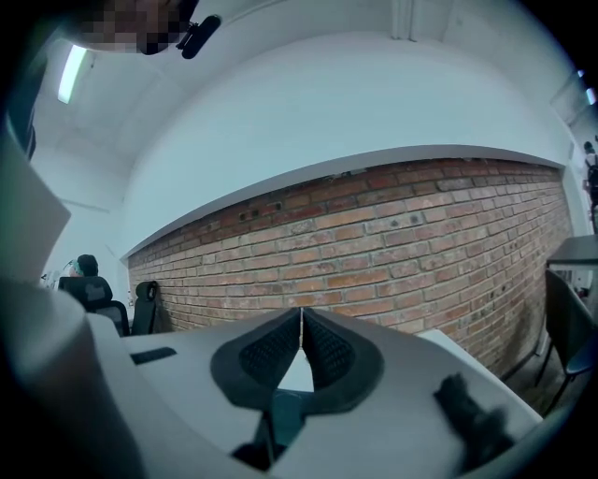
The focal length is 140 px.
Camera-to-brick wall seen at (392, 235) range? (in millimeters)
about 474 mm

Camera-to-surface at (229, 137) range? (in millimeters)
about 578 mm

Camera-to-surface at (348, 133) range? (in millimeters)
about 415 mm

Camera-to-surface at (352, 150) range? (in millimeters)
about 406 mm

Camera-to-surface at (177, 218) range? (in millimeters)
about 629 mm

